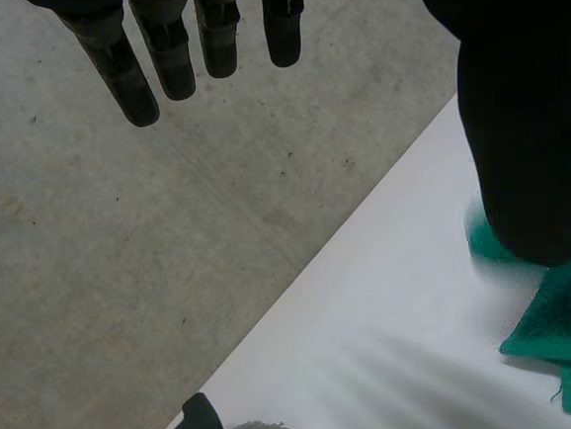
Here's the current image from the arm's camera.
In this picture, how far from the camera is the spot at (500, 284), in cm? 31.9 centimetres
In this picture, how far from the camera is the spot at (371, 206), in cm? 70.4 centimetres
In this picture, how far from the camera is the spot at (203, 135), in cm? 68.2 centimetres
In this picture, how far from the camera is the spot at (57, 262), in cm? 60.5 centimetres
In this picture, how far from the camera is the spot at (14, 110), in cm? 59.6 centimetres
